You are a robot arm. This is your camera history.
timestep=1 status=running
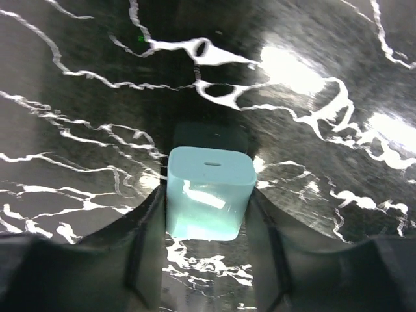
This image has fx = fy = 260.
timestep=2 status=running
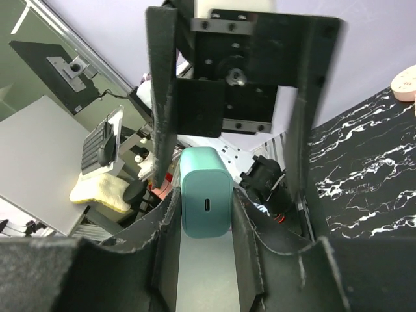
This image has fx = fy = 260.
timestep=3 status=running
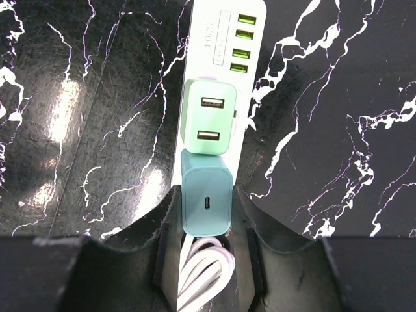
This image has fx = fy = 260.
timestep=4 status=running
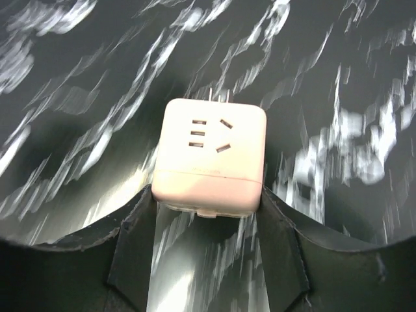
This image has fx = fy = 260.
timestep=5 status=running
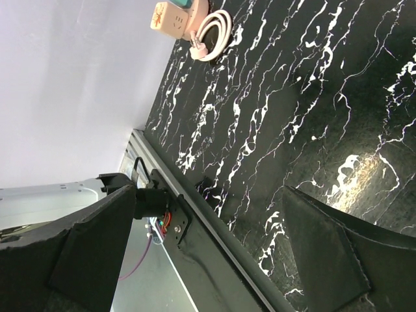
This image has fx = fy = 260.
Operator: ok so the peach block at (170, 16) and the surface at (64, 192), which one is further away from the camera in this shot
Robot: The peach block at (170, 16), I'd say.
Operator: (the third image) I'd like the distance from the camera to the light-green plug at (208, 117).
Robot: 5.4 in from the camera.
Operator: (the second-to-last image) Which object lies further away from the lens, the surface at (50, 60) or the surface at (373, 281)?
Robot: The surface at (50, 60) is the more distant one.
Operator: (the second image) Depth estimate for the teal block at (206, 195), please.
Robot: 5.3 in or so.
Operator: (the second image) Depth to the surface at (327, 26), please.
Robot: Roughly 6.5 in.
